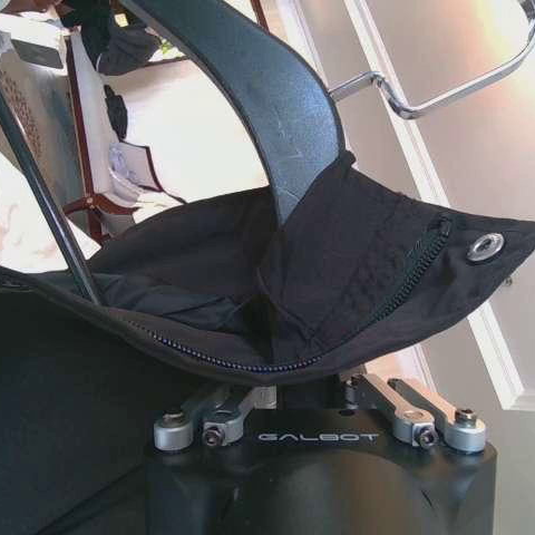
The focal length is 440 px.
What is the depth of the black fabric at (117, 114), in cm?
400.9
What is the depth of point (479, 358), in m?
2.855
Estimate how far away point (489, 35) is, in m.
2.217
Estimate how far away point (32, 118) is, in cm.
305.2
